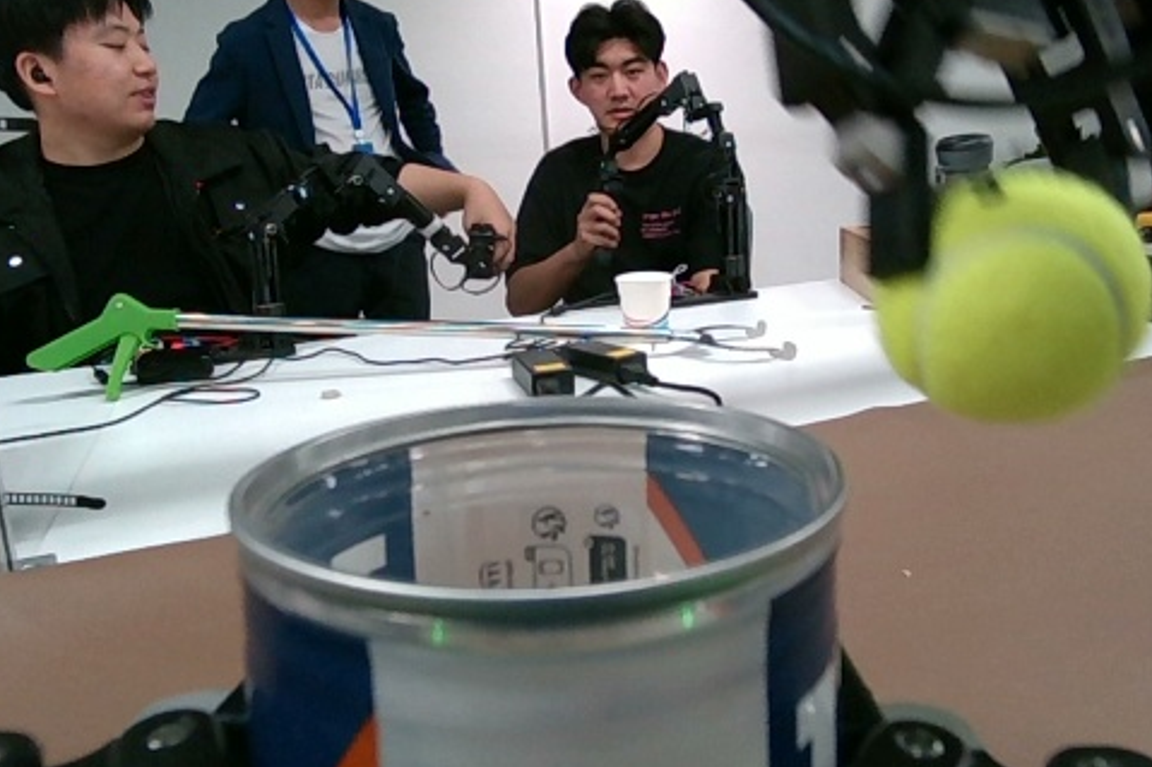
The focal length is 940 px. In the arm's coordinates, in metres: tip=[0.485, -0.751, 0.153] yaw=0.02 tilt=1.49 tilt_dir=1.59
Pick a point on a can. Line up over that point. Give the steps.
Can: pixel (537, 647)
Going straight down, the gripper lands at: (571, 672)
Error right in the picture: about 0.004 m
Error up in the picture: about -0.072 m (as if seen from straight overhead; perspective puts the point's pixel above the landing spot)
Picture right, in the arm's axes = (cos(yaw), sin(yaw)) = (cos(0.02), sin(0.02)) = (1.000, 0.020)
Picture up, in the arm's axes = (-sin(yaw), cos(yaw)) = (-0.020, 1.000)
Move = error right * picture right + error up * picture up = 0.004 * (1.000, 0.020) + (-0.072) * (-0.020, 1.000) = (0.005, -0.072) m
New position = tip + move = (0.485, -0.751) + (0.005, -0.072) = (0.490, -0.823) m
Distance to move = sqrt(0.005^2 + (-0.072)^2) = 0.072 m
Lined up before moving (within 0.02 m)? 0.072 >= 0.02, so no
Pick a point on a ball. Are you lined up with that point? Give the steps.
Ball: pixel (1018, 292)
Going straight down, the gripper lands at: (571, 672)
Error right in the picture: about 0.118 m
Error up in the picture: about 0.097 m
Picture right, in the arm's axes = (cos(yaw), sin(yaw)) = (cos(0.02), sin(0.02)) = (1.000, 0.020)
Picture up, in the arm's axes = (-sin(yaw), cos(yaw)) = (-0.020, 1.000)
Move = error right * picture right + error up * picture up = 0.118 * (1.000, 0.020) + 0.097 * (-0.020, 1.000) = (0.116, 0.099) m
New position = tip + move = (0.485, -0.751) + (0.116, 0.099) = (0.601, -0.652) m
Distance to move = sqrt(0.116^2 + 0.099^2) = 0.153 m
Lined up (within 0.02 m)? 0.153 >= 0.02, so no
